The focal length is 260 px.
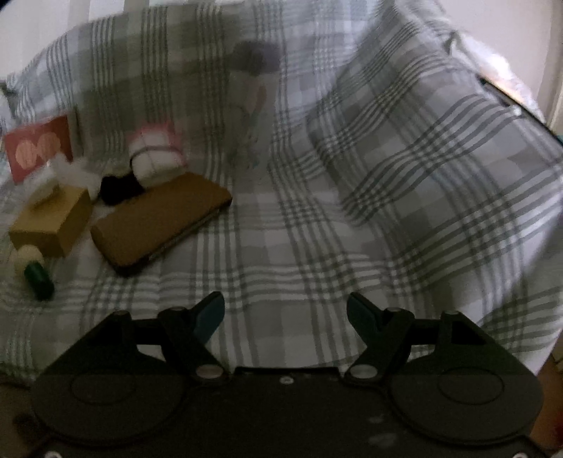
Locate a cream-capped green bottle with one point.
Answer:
[35,275]

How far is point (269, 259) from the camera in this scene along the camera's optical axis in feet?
0.79

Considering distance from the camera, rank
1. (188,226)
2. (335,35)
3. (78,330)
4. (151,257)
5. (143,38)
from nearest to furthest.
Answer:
1. (78,330)
2. (151,257)
3. (188,226)
4. (143,38)
5. (335,35)

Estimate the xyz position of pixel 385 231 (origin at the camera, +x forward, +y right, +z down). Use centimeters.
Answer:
(26.3, 10.0, -0.1)

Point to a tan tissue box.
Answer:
(53, 218)

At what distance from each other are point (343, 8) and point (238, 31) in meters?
0.19

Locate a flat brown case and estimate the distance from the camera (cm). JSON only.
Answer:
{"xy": [158, 222], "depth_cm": 23.4}

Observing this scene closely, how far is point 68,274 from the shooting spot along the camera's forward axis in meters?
0.18

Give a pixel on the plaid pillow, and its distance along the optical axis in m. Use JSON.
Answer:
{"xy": [440, 159], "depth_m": 0.208}

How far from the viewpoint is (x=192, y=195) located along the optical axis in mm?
273

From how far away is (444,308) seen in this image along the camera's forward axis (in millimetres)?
190

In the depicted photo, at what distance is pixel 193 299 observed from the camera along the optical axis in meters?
0.19

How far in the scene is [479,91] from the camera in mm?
190

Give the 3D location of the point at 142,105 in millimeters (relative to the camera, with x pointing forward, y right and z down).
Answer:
(348, -240, -207)

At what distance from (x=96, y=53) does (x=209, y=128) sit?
259mm

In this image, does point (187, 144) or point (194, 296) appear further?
point (187, 144)

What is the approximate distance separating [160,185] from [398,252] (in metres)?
0.27

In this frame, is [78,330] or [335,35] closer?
[78,330]

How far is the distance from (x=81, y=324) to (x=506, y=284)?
341 mm

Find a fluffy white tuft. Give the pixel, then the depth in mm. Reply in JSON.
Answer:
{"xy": [79, 176], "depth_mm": 259}

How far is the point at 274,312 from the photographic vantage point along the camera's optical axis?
0.647 ft

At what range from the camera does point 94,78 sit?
0.963 ft
